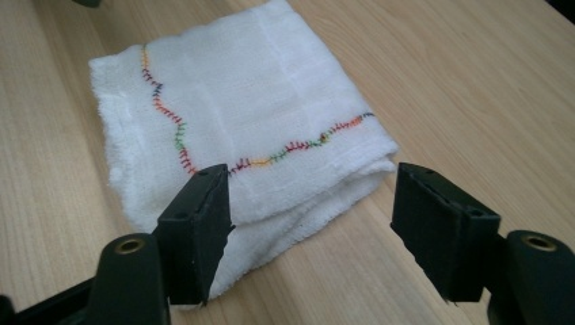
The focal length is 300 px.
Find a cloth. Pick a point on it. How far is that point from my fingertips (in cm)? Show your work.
Where the fingertips would meet: pixel (310, 185), depth ~ 11.2 cm
Cloth: pixel (233, 94), depth ~ 15.7 cm
Ahead = object depth - fingertip depth = 15.7 - 11.2 = 4.5 cm
Right of the fingertips ~ -3.7 cm
Down from the fingertips ~ -4.5 cm
Total distance = sqrt(ahead**2 + right**2 + down**2) = sqrt(4.5**2 + (-3.7)**2 + (-4.5)**2) = 7.4 cm
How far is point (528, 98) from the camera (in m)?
0.262
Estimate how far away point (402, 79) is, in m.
0.236
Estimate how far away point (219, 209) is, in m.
0.087
